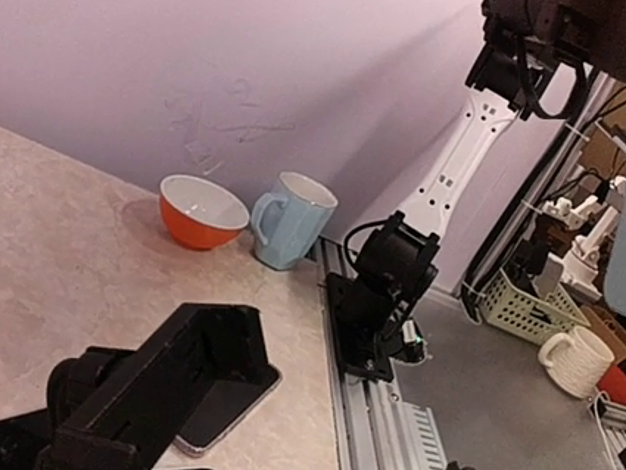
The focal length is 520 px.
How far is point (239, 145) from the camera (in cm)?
75.9
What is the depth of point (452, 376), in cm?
65.2
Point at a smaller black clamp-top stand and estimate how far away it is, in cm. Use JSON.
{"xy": [121, 405], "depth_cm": 11.8}
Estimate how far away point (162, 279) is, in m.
0.545
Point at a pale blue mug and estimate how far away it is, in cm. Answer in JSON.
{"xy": [292, 214], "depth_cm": 62.9}
